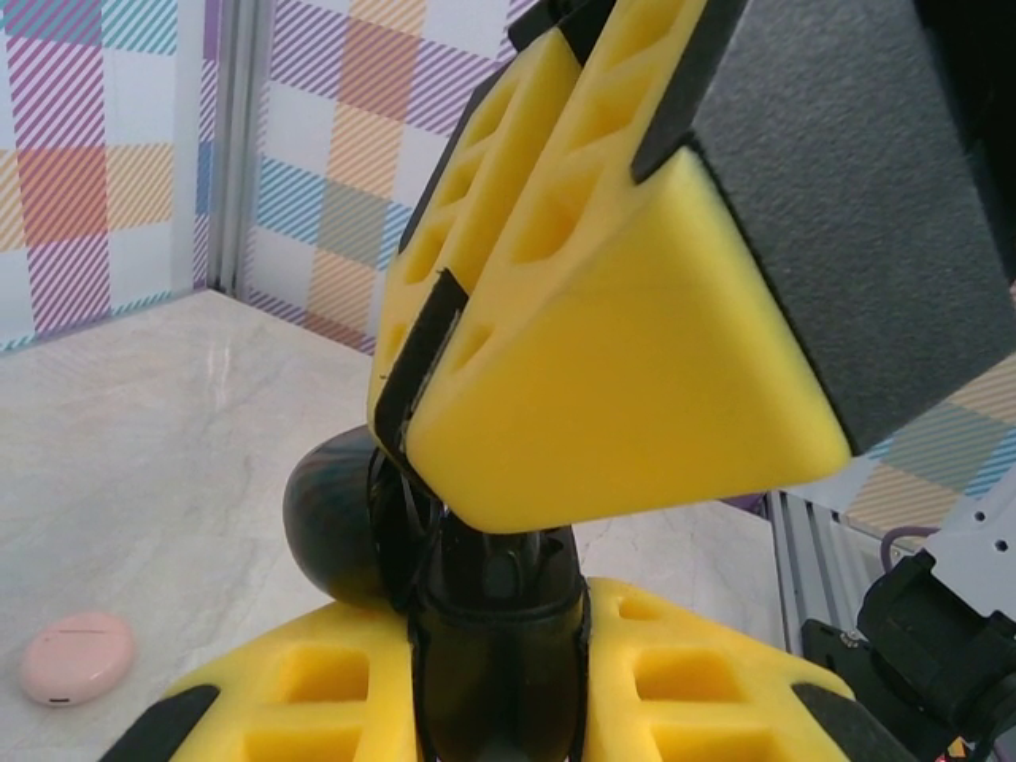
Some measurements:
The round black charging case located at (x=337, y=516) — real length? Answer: 0.019 meters
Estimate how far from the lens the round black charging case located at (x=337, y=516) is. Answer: 0.068 meters
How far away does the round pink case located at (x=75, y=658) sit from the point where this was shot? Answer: 0.317 meters
